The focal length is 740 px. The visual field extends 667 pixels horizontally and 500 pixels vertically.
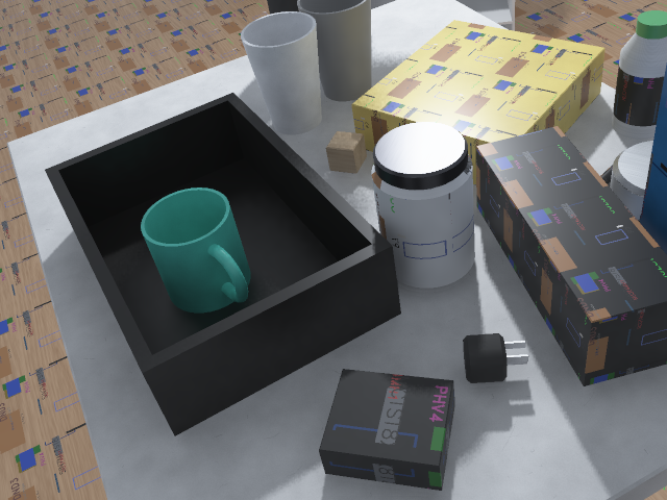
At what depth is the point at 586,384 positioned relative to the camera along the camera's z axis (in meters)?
0.519

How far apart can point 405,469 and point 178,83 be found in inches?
25.31

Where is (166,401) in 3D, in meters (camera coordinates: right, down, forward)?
(-0.118, 0.107, 0.518)

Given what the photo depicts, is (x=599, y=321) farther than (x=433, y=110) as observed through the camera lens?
No

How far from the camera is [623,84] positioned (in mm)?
696

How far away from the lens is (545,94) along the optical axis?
705mm

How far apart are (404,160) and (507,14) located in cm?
196.1

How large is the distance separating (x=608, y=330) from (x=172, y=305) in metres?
0.357

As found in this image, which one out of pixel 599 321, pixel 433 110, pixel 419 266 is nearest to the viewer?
pixel 599 321

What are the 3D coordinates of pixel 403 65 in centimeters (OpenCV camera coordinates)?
(7.5, -19.8, 78.7)

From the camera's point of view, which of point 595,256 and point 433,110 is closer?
point 595,256

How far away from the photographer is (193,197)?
0.635 meters

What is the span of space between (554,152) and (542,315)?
0.457 feet

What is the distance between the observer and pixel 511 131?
668 mm

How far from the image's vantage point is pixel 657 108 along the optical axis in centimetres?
69.6

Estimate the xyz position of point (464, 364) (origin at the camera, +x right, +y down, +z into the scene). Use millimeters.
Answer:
(98, 85, 551)

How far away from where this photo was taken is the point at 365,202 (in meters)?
0.711

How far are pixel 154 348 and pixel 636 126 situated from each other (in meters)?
0.495

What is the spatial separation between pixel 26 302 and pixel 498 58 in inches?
66.43

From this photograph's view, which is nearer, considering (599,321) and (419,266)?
(599,321)

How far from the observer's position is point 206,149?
0.764 meters

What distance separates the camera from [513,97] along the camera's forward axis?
70.9 cm

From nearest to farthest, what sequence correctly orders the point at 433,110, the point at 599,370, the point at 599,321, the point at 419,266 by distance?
1. the point at 599,321
2. the point at 599,370
3. the point at 419,266
4. the point at 433,110
